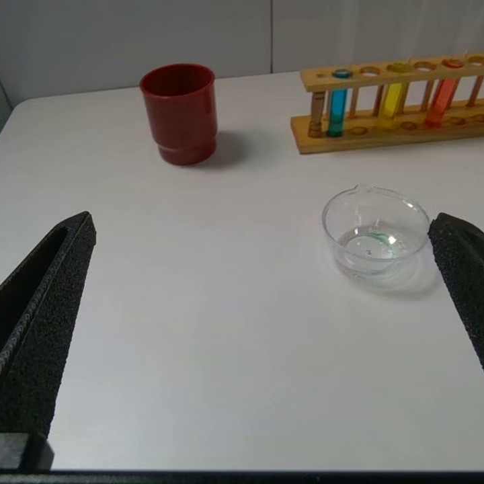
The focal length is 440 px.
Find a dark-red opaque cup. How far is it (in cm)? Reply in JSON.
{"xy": [188, 106], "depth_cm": 44.8}
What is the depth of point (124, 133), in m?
0.557
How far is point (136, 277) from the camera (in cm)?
39.2
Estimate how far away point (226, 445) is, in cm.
28.7
